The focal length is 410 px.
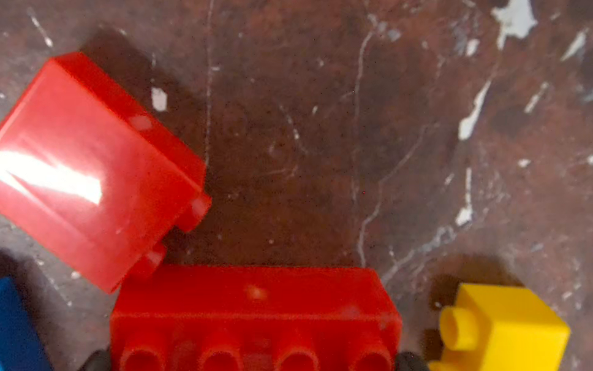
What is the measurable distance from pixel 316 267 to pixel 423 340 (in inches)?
1.52

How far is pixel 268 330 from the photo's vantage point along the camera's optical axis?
0.093 meters

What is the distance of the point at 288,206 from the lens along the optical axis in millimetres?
106

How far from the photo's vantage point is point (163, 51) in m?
0.088

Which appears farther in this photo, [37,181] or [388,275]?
[388,275]

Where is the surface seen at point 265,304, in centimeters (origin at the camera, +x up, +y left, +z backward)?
(-2.4, 0.7, -9.5)

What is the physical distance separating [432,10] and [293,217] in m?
0.056

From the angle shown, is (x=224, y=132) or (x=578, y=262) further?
(x=578, y=262)

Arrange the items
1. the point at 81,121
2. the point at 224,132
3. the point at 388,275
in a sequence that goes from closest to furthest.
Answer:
the point at 81,121 → the point at 224,132 → the point at 388,275

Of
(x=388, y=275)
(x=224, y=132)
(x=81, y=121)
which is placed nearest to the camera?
(x=81, y=121)

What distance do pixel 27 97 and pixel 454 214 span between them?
0.102 metres

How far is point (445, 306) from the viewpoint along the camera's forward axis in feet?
0.406

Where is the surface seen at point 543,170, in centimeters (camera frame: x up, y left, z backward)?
(0.4, -6.1, -11.2)

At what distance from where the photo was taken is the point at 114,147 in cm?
7.9

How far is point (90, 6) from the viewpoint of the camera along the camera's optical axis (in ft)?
0.270

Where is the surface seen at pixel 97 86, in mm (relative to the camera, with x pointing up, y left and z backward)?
(19, 41, -78)

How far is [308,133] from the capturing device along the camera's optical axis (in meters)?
0.100

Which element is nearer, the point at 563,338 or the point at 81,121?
the point at 81,121

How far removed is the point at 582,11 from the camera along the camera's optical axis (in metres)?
0.099

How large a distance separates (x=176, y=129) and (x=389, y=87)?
0.167 ft

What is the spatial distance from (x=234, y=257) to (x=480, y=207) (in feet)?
0.211

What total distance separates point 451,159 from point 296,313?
52mm

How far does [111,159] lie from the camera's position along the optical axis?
7.9 cm
